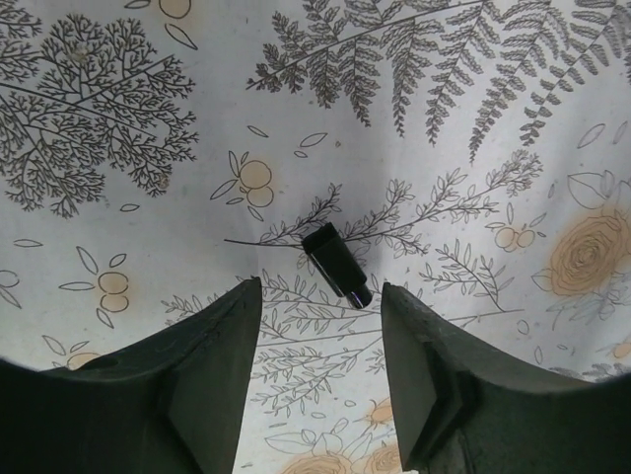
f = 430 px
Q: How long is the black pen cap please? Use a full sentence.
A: The true length of the black pen cap, not its pixel size, is 0.034 m.
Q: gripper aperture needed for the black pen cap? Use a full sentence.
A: The black pen cap has a width of 0.012 m.
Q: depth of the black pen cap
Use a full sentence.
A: The camera sees the black pen cap at a depth of 0.144 m.
